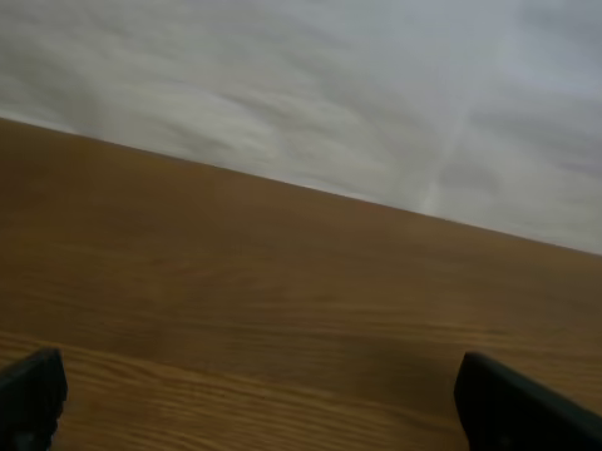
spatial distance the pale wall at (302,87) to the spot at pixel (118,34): 266mm
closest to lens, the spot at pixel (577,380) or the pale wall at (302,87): the spot at pixel (577,380)
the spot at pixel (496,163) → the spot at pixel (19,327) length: 647mm
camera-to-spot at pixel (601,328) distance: 515mm
